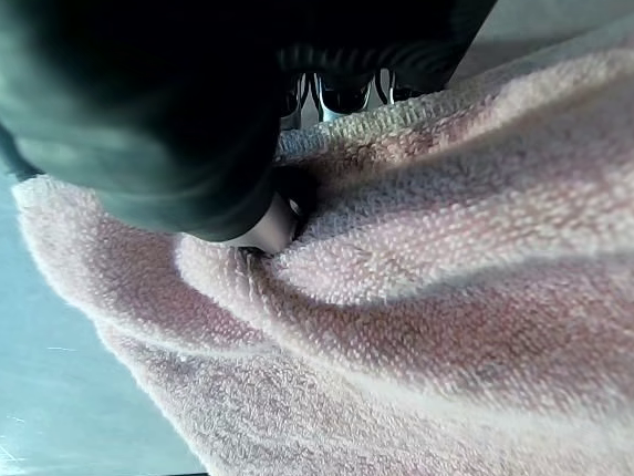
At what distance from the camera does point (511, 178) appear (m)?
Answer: Somewhere near 0.101 metres.
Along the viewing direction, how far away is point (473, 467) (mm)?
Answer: Looks like 119 millimetres.
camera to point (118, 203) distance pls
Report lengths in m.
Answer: I'd say 0.065 metres.
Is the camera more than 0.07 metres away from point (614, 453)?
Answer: Yep.
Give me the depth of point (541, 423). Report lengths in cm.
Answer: Depth: 10.6 centimetres.
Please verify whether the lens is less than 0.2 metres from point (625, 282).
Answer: Yep.
